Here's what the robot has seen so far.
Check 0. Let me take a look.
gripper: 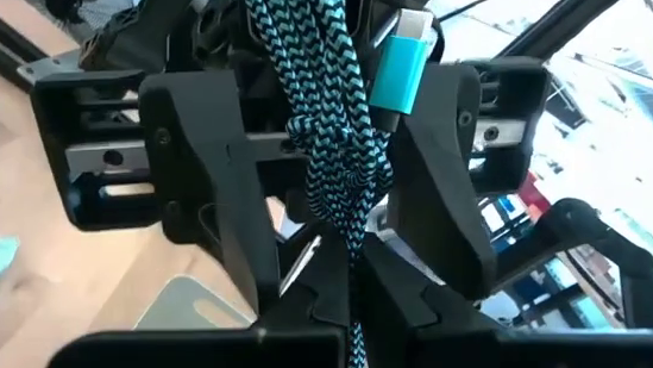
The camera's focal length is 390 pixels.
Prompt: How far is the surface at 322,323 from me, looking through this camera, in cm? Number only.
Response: 6.0

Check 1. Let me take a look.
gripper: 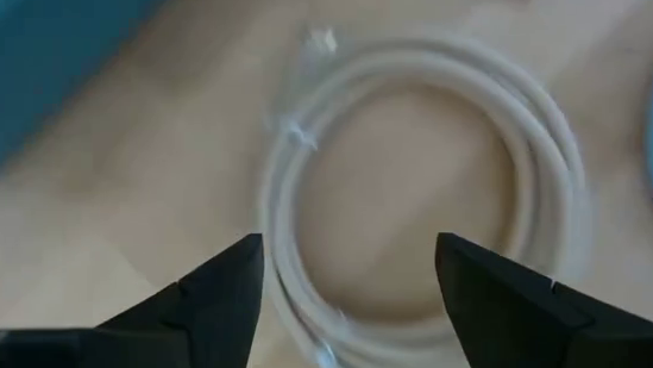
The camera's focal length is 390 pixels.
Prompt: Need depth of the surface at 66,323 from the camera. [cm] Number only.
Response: 17.0

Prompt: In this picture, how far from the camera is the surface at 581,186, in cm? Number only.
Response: 16.5

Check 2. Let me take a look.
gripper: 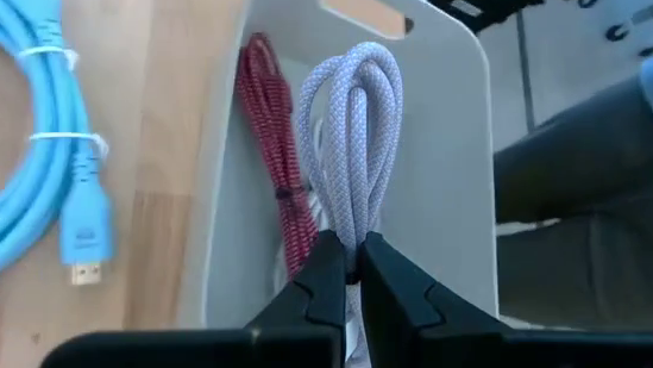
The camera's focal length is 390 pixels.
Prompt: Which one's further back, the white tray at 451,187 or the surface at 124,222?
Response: white tray at 451,187

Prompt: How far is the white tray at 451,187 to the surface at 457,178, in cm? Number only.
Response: 0.6

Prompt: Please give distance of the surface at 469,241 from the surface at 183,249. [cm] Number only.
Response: 14.5

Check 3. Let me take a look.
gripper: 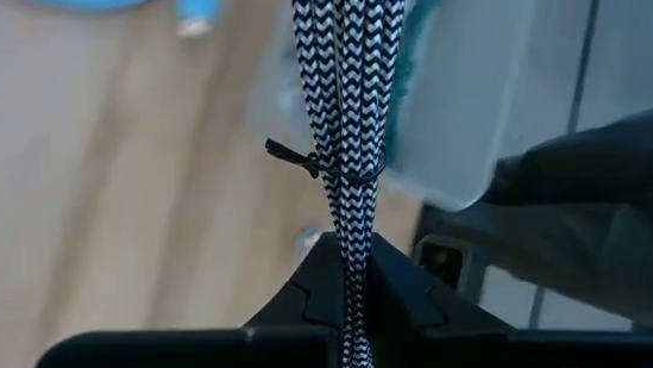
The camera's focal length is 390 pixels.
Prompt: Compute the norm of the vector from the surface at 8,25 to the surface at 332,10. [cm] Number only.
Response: 18.2

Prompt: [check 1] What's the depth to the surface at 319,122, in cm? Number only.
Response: 16.3

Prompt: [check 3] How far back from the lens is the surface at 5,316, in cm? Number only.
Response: 17.4

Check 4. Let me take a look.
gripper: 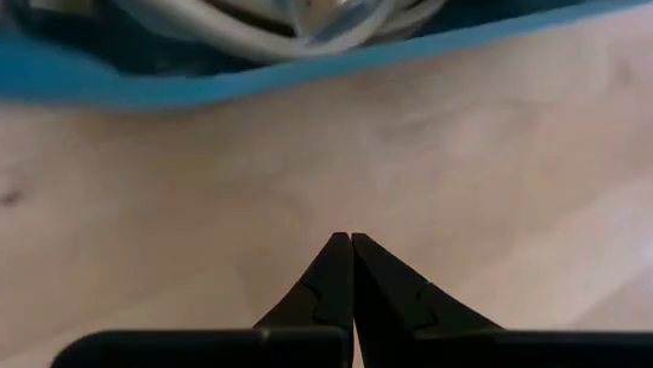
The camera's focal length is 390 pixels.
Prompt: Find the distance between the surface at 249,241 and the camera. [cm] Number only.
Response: 12.4

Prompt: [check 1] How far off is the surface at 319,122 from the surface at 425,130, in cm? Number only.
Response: 4.5

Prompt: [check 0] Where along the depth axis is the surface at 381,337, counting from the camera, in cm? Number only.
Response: 7.7

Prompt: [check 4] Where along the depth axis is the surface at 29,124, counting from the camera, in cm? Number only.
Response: 10.0

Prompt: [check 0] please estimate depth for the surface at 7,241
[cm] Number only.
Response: 33.6

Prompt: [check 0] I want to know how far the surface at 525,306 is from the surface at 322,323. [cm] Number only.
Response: 437.3

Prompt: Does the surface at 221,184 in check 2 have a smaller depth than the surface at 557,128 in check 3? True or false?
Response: true

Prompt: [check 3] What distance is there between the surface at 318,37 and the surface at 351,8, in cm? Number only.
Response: 0.8

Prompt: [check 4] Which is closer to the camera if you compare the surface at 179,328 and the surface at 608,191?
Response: surface at 179,328

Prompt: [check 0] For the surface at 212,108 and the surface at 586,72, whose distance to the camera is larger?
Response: surface at 586,72

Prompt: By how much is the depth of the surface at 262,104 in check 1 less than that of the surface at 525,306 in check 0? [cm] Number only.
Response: 364.4

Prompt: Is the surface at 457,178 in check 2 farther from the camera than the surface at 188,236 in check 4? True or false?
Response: true

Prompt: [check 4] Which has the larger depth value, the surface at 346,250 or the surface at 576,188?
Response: surface at 576,188

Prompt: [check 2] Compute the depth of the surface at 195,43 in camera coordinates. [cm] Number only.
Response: 21.1

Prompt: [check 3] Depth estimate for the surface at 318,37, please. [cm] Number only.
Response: 7.6

